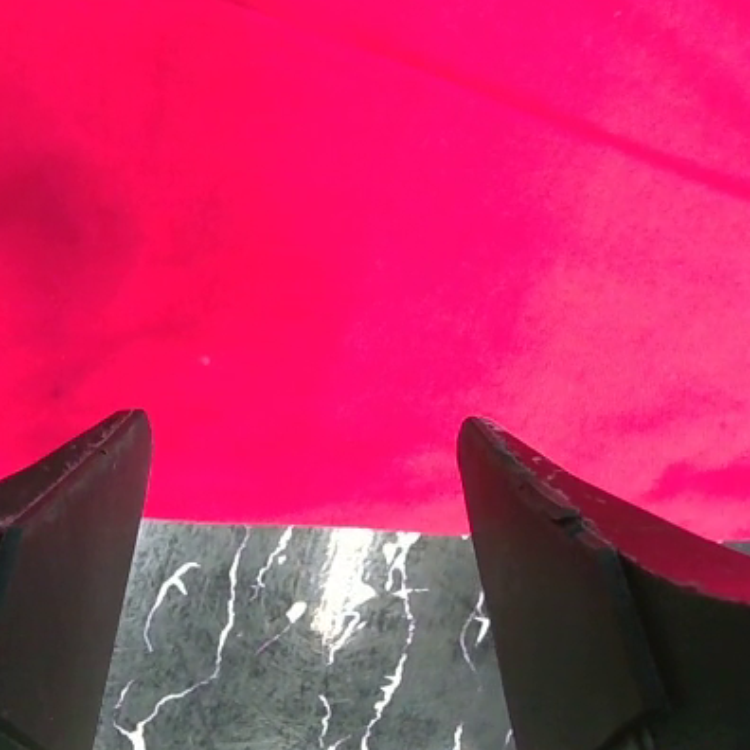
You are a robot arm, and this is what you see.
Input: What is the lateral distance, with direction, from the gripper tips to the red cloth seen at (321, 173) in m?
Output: Something like 0.003 metres to the right.
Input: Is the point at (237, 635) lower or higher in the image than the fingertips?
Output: The point at (237, 635) is lower in the image.
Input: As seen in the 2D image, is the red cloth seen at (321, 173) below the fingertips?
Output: No.
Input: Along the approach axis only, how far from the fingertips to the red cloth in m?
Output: 0.068 metres in the pointing direction.
